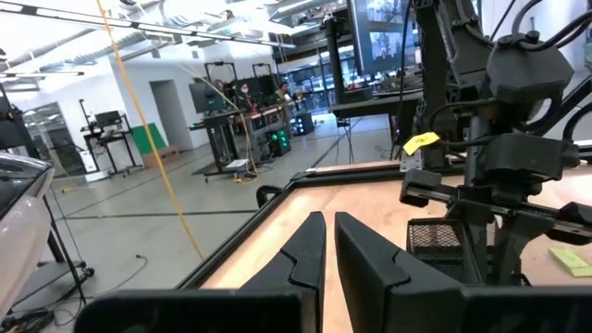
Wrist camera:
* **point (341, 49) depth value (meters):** 1.447
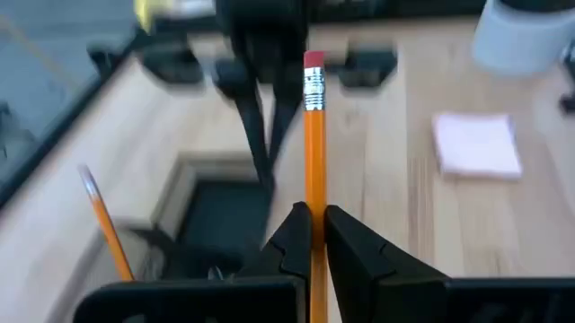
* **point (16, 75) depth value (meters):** 2.552
